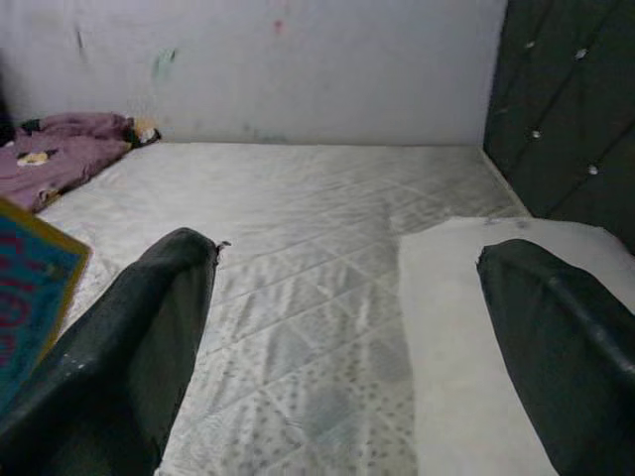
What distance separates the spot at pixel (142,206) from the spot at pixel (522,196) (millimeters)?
As the crow flies, the spot at pixel (142,206) to the spot at pixel (522,196) is 965 millimetres.
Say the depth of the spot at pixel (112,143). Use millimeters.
The spot at pixel (112,143) appears at a camera distance of 1427 millimetres.
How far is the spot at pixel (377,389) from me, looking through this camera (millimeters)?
The z-distance from the camera to the spot at pixel (377,389) is 545 millimetres.
